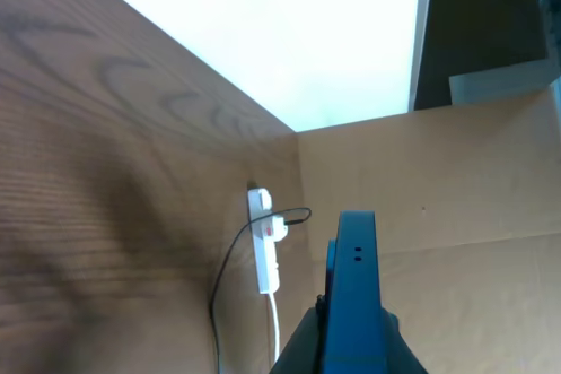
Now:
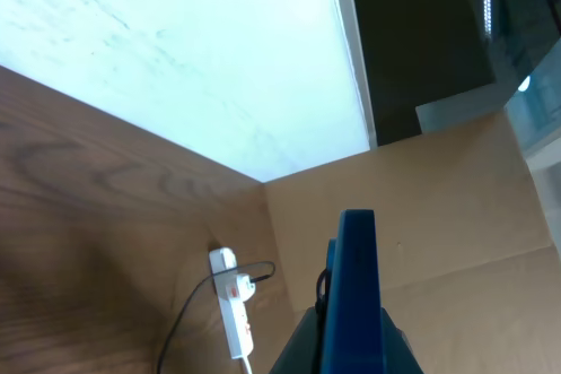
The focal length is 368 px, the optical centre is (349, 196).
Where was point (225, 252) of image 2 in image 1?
[263, 192]
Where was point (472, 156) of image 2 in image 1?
[510, 132]
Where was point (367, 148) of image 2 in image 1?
[405, 110]
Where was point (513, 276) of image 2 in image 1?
[531, 255]
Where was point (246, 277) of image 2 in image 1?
[281, 219]
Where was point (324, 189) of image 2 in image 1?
[356, 146]
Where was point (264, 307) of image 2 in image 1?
[288, 252]
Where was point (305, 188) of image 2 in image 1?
[337, 143]
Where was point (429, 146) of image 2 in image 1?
[467, 116]
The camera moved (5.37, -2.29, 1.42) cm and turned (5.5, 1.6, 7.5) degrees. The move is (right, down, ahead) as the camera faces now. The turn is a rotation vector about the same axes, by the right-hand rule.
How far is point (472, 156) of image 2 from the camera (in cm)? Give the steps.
In image 1: (510, 132)
Lens distortion: small
Corrected for the turn = (510, 132) rotated by (-5.5, -1.6, -7.5) degrees = (489, 149)
Parallax in x = 489 − 472 = 17 px
Pixels from centre = 489 − 349 = 140 px
Depth = (focal length × move right − pixels from centre × move ahead) ÷ parallax = (368 × 5.37 − 140 × 1.42) ÷ 17 = (1976.16 − 198.8) ÷ 17 = 1777.36 ÷ 17 = 104.6 cm
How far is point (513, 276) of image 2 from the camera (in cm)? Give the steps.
In image 1: (531, 255)
Lens distortion: small
Corrected for the turn = (531, 255) rotated by (-5.5, -1.6, -7.5) degrees = (530, 267)
Parallax in x = 530 − 513 = 17 px
Pixels from centre = 530 − 349 = 181 px
Depth = (focal length × move right − pixels from centre × move ahead) ÷ parallax = (368 × 5.37 − 181 × 1.42) ÷ 17 = (1976.16 − 257.02) ÷ 17 = 1719.14 ÷ 17 = 101.1 cm
